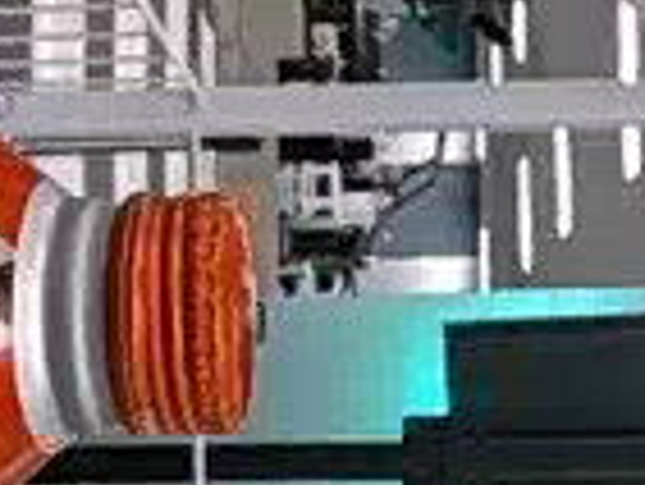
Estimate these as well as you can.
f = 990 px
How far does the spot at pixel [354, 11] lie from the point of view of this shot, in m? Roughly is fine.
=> 8.08 m
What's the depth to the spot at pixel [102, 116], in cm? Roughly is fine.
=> 38 cm
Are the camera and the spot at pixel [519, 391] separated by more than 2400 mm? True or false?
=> false
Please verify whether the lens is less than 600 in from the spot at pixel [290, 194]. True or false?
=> true
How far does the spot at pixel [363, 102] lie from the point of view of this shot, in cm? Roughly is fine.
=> 38 cm
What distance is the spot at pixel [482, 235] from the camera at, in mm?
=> 7554 mm
